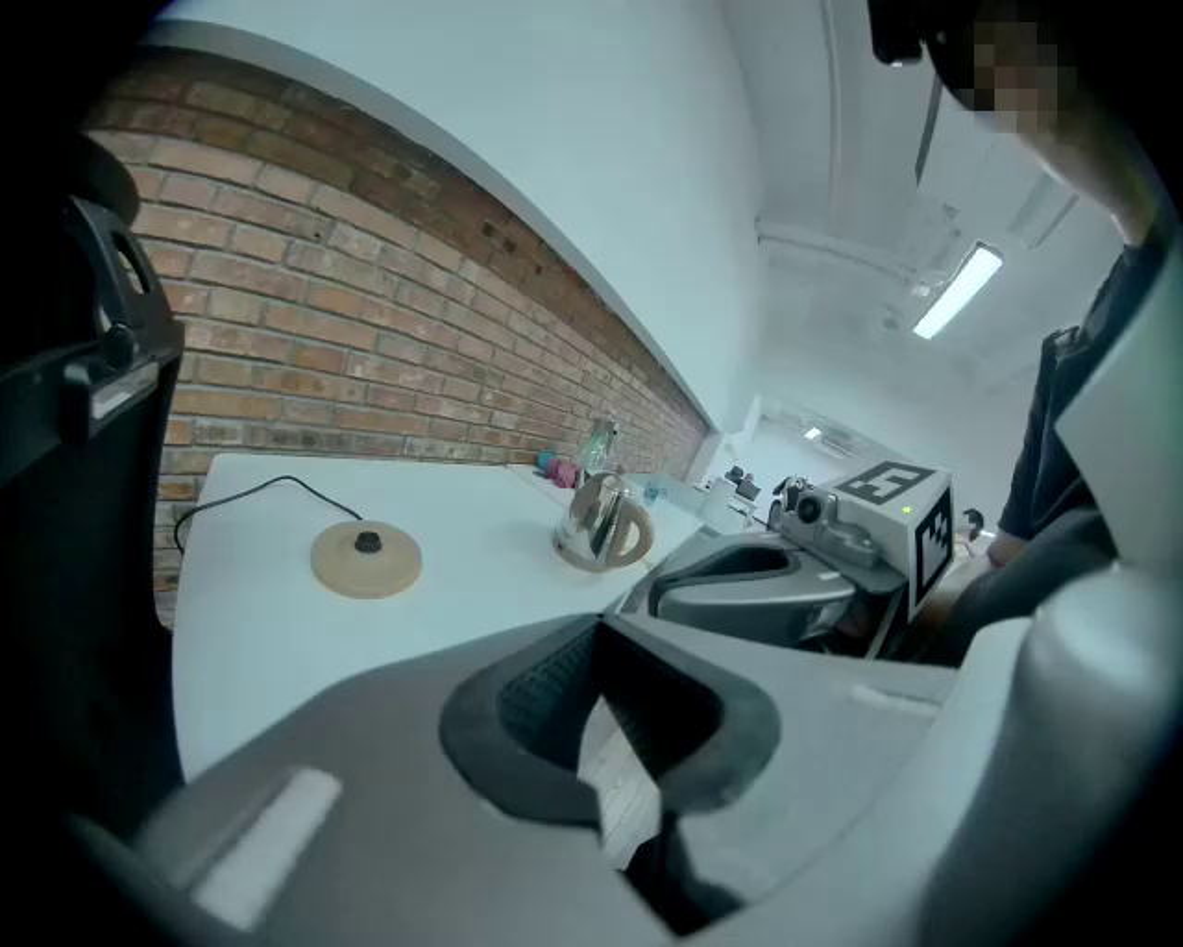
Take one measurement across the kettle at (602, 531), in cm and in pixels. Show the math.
Actual span: about 18.3 cm
Edge pixels: (572, 562), (634, 499)
Apparent span = sqrt((634 - 572)^2 + (562 - 499)^2) = 88 px
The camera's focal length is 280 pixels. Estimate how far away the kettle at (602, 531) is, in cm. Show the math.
Distance = focal length * actual span / apparent span = 280 * 18.3 / 88 = 58.2 cm
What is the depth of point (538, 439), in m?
1.030
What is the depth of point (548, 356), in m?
0.883
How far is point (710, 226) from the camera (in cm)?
105.0
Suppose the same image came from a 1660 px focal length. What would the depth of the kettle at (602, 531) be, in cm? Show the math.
Distance = focal length * actual span / apparent span = 1660 * 18.3 / 88 = 345.2 cm
